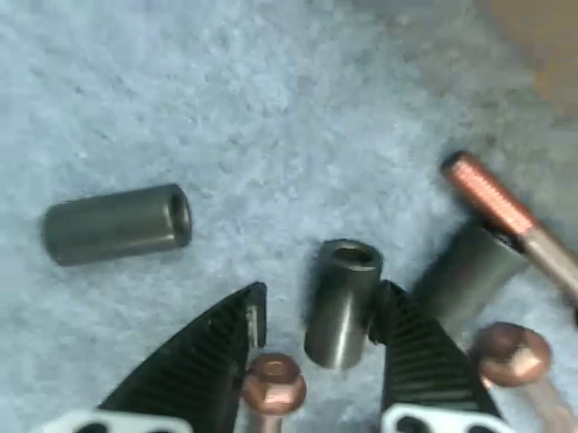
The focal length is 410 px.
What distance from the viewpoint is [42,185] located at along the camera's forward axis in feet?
0.381

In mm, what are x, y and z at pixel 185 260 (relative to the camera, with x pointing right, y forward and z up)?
(-35, 124, -13)

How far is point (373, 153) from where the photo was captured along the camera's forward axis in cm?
11.4

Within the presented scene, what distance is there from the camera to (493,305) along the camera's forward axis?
0.422 feet

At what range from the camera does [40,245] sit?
0.401 ft

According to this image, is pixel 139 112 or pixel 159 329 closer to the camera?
pixel 139 112

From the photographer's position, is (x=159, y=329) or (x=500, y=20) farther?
(x=159, y=329)

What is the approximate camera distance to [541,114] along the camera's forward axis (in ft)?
0.363

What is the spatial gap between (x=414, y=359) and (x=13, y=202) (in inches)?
4.60

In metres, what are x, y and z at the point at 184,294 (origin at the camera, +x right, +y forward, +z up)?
(-0.036, 0.128, -0.024)

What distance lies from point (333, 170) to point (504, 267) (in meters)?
0.053

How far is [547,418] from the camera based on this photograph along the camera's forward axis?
0.446 ft

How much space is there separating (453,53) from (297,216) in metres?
0.060

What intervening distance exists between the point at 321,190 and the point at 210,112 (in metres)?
0.037

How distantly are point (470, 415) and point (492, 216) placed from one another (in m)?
0.056

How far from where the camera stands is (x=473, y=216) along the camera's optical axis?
0.393ft

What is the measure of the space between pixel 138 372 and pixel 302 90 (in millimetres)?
78

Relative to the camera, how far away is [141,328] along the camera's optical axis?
0.431ft

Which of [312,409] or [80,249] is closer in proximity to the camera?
[80,249]

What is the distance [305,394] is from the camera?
0.128 meters

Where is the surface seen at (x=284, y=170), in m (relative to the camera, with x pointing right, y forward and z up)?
(-0.004, 0.115, 0.013)
